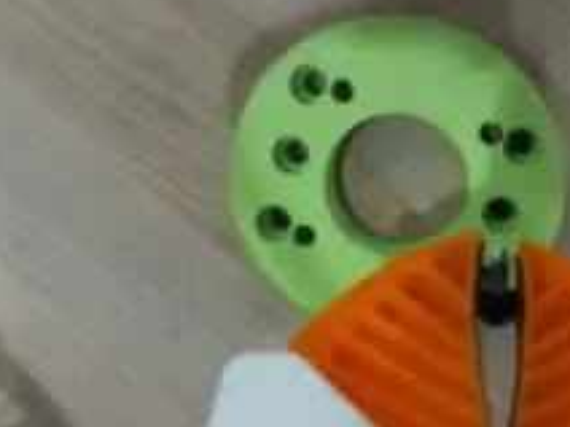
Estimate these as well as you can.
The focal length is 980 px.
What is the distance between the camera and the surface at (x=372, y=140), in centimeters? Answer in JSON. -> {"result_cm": 28}
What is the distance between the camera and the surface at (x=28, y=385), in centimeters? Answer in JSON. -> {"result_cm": 31}
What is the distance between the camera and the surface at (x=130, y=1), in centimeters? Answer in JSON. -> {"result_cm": 28}
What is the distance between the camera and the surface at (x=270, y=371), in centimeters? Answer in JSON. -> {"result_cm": 16}
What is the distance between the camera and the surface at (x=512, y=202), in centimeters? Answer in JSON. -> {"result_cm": 25}
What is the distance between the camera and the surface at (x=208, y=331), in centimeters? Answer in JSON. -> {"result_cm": 30}
